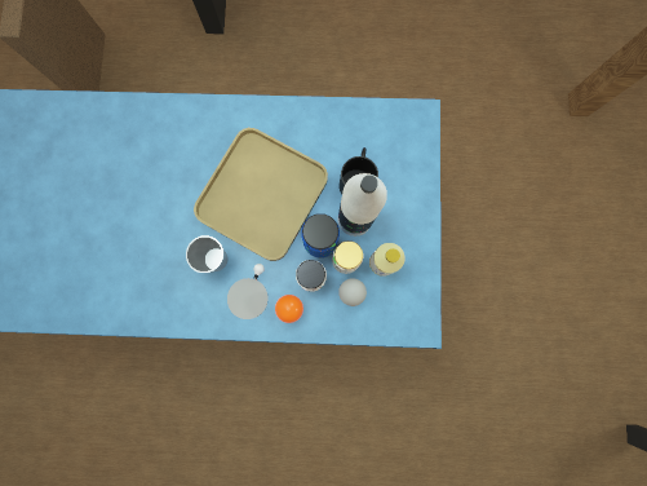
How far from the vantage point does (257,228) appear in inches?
41.10

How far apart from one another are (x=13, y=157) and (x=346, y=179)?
883mm

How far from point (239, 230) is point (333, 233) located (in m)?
0.275

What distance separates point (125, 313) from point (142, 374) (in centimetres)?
98.5

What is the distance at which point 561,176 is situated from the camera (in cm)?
199.8

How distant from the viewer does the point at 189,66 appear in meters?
2.068

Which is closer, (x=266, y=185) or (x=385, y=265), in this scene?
(x=385, y=265)

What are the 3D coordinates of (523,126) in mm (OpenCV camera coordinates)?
(967, -565, 2035)

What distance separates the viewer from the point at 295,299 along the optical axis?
970mm

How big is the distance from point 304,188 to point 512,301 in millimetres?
1309

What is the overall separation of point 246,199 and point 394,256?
413mm

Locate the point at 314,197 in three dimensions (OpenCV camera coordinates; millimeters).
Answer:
(-24, -117, 1058)

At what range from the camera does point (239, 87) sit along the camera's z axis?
80.85 inches

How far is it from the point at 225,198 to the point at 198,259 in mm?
175

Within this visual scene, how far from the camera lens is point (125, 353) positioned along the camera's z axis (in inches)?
72.87

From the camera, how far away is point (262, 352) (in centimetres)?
185.9

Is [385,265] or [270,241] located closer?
[385,265]

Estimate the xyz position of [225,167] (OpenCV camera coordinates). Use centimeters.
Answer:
(-25.6, -19.6, 106.8)

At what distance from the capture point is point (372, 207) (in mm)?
798

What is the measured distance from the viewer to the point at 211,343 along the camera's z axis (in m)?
1.862
